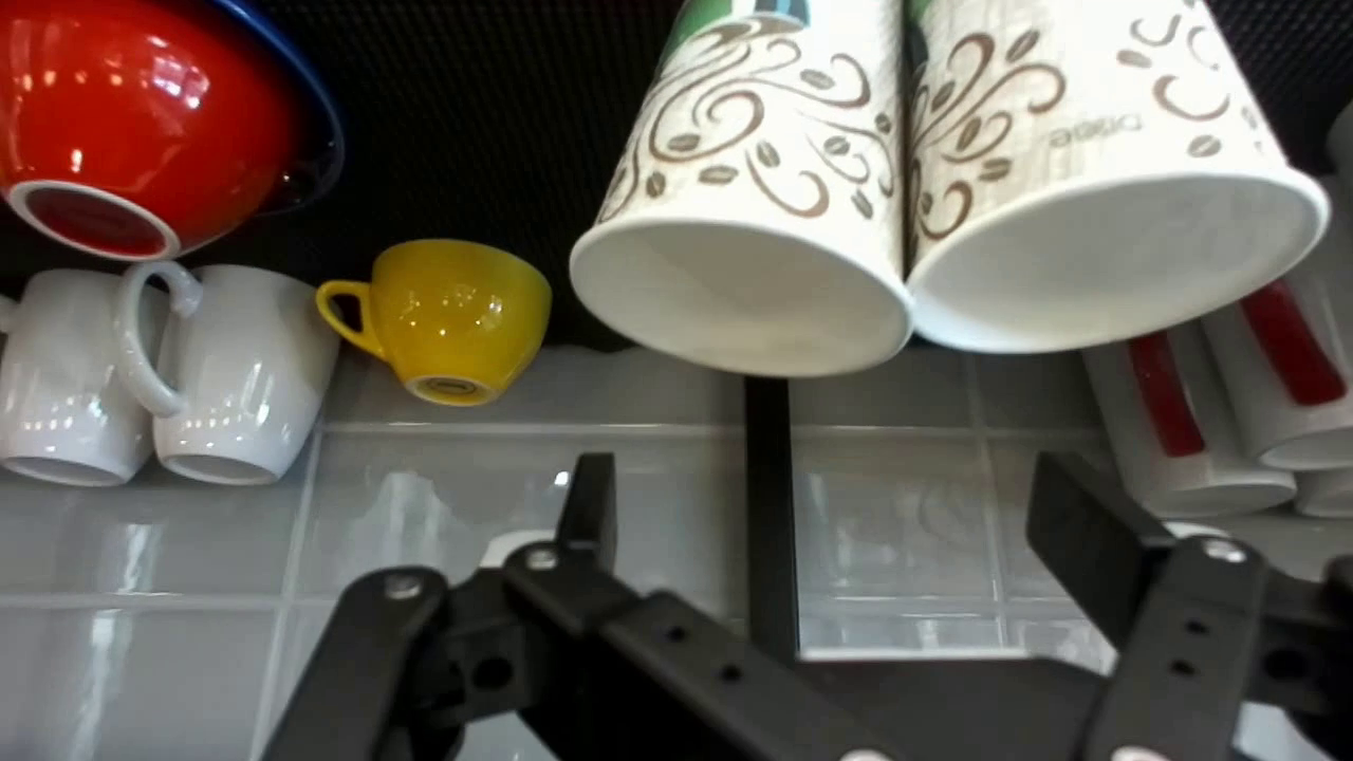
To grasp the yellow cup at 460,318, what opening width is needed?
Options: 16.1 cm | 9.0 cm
9.0 cm
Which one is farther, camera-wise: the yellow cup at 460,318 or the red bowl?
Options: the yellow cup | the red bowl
the yellow cup
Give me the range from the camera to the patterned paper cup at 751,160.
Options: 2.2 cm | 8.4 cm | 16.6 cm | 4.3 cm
16.6 cm
